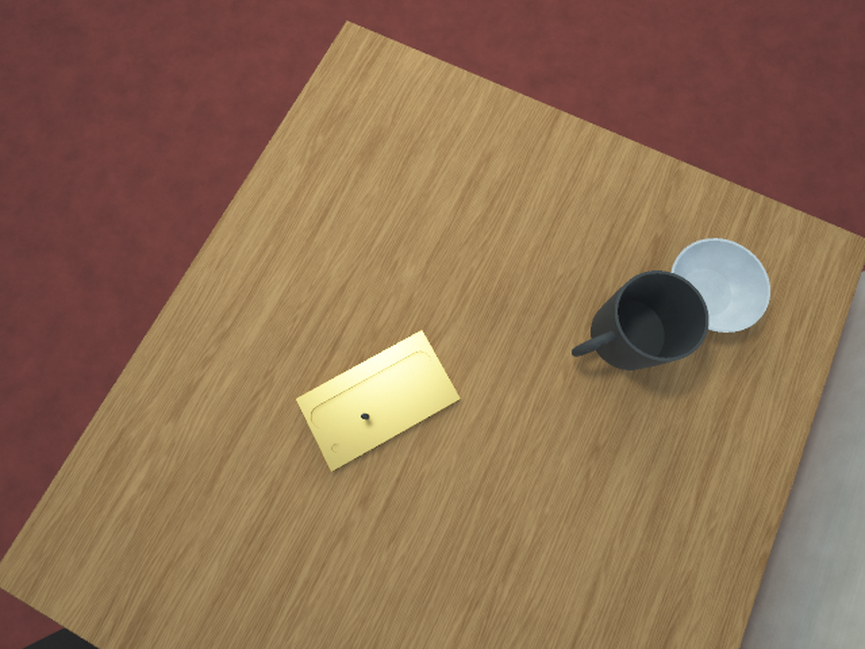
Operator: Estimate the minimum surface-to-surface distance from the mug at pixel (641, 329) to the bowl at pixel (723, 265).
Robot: about 9 mm
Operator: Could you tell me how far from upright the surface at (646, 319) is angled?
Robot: about 90°
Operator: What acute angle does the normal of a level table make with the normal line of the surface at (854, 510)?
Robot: about 90°
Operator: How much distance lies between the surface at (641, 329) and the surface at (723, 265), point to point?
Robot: about 132 mm
